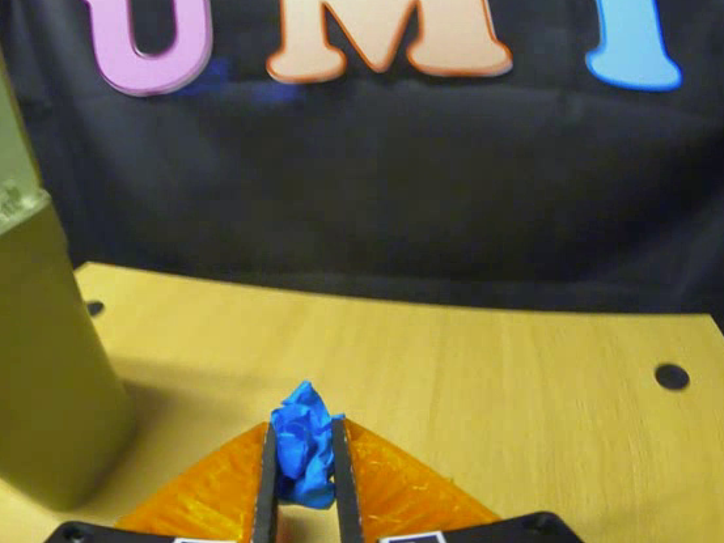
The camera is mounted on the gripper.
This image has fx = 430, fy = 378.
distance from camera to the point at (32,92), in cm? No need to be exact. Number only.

65

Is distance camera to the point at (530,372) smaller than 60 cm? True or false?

True

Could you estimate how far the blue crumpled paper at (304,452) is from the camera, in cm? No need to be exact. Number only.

13

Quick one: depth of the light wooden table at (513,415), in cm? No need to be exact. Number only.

42

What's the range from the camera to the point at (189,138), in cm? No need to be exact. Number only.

69

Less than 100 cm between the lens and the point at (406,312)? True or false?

True

